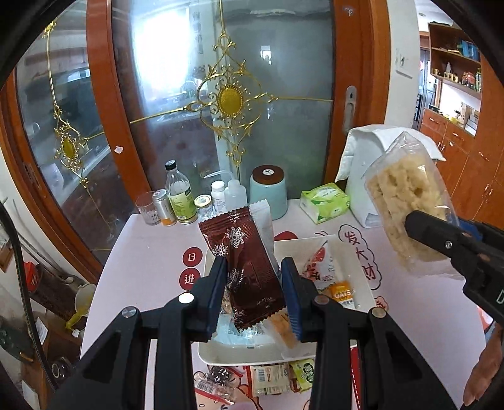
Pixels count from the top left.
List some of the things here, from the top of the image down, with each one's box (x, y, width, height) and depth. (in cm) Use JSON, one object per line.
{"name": "glass bottle", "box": [165, 160, 32, 64], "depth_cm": 51.5}
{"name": "light blue canister", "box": [249, 165, 39, 55], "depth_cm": 50.3}
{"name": "white plastic bottle", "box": [224, 179, 24, 32], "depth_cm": 52.1}
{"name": "white plastic bottle", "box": [211, 180, 16, 35], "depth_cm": 55.4}
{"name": "green tissue pack", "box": [300, 183, 50, 41], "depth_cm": 52.8}
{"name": "silver can", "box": [152, 189, 25, 37], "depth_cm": 52.7}
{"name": "glass jar", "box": [194, 194, 21, 28], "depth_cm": 55.8}
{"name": "white rectangular tray", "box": [198, 235, 177, 131], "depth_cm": 27.4}
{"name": "orange snack packet", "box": [324, 281, 31, 28], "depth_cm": 35.2}
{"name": "orange snack packet", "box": [268, 309, 30, 40], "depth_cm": 30.4}
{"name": "green snack packet", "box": [289, 359, 25, 32], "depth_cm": 25.9}

